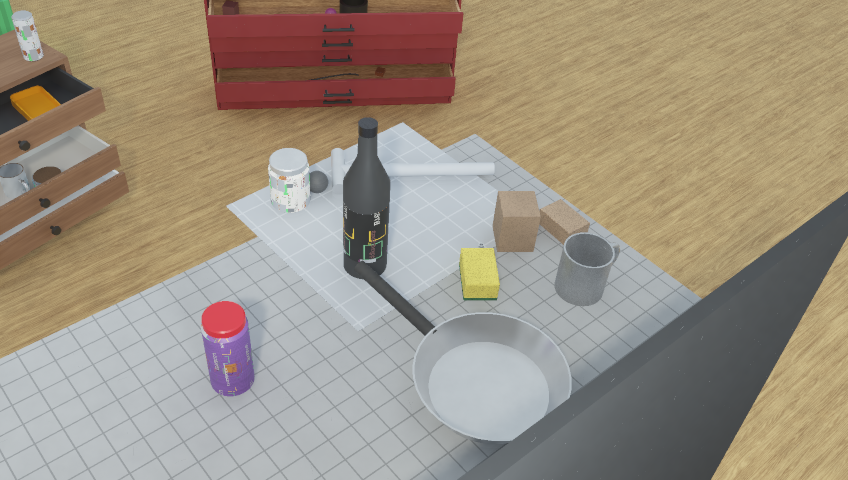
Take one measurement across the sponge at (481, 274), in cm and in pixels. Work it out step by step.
Actual span ~ 6.3 cm
Opposite edges: (460, 274), (497, 274)
Span in the image = 497 - 460 = 37 px
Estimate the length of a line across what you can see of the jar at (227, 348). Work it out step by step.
Actual span ~ 6.2 cm
Opposite edges: (205, 351), (250, 345)
Span in the image = sqrt((250 - 205)**2 + (351 - 345)**2) = 45 px
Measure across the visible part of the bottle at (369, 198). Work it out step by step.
Actual span ~ 7.3 cm
Opposite edges: (343, 198), (389, 198)
Span in the image = 389 - 343 = 46 px
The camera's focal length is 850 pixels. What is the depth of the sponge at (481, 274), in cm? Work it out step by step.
Depth = focal length * actual span / span in the image = 850 * 6.3 / 37 = 144.7 cm
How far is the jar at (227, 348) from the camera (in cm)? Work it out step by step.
Depth = focal length * actual span / span in the image = 850 * 6.2 / 45 = 117.1 cm
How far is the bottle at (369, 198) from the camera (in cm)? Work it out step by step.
Depth = focal length * actual span / span in the image = 850 * 7.3 / 46 = 134.9 cm
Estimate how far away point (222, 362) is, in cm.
120.2
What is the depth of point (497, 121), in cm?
317.3
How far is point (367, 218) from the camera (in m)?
1.358
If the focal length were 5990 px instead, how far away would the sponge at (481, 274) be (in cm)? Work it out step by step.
Depth = focal length * actual span / span in the image = 5990 * 6.3 / 37 = 1019.9 cm
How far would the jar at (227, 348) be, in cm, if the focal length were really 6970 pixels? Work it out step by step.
Depth = focal length * actual span / span in the image = 6970 * 6.2 / 45 = 960.3 cm
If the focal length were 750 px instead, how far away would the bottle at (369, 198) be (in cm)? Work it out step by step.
Depth = focal length * actual span / span in the image = 750 * 7.3 / 46 = 119.0 cm
